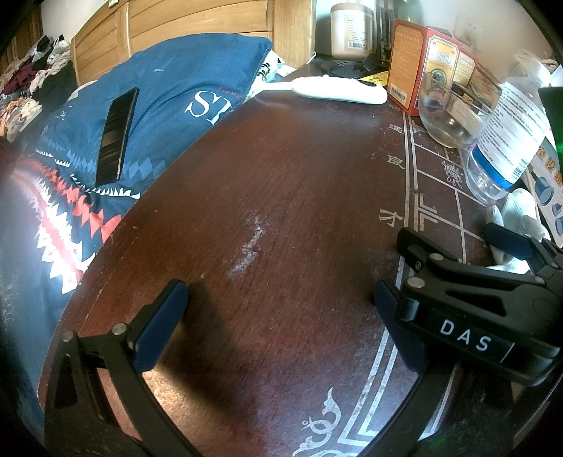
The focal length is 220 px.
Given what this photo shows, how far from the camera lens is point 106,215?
19.4 cm

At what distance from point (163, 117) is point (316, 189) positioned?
21.3 centimetres

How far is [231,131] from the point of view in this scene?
0.197m

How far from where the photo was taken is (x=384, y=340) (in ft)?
0.299

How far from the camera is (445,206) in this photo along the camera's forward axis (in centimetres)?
14.2

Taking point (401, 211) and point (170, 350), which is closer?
point (170, 350)

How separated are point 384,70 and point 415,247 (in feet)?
1.091

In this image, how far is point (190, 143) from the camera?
8.58 inches

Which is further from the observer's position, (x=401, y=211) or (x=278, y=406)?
(x=401, y=211)

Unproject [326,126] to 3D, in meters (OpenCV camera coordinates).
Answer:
(0.046, -0.098, 0.200)

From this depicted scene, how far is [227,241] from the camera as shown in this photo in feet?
0.415

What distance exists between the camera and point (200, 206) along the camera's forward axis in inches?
5.59

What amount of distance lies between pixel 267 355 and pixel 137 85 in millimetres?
391

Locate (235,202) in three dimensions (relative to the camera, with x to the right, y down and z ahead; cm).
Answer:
(-3.1, -1.4, 14.4)

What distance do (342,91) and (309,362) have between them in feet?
0.877

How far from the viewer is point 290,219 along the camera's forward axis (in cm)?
13.6

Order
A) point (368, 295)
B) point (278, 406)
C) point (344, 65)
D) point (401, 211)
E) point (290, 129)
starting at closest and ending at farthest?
point (278, 406), point (368, 295), point (401, 211), point (290, 129), point (344, 65)

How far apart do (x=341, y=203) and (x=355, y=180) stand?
28mm

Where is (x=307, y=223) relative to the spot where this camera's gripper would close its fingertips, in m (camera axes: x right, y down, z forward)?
(0.017, -0.035, 0.003)

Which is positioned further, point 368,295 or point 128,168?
point 128,168

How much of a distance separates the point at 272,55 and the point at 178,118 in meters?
0.229

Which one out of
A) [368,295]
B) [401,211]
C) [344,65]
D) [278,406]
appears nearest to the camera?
[278,406]

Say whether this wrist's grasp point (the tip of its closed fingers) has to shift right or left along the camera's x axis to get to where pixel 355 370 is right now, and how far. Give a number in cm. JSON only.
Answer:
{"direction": "right", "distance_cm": 3.7}

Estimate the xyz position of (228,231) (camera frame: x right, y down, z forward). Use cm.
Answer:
(-3.2, 0.5, 13.1)

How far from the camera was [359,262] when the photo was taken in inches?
4.65

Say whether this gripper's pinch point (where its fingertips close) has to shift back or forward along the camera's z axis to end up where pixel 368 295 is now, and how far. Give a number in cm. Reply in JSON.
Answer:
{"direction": "back", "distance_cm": 2.4}

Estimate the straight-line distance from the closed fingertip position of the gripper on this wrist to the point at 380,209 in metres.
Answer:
0.084
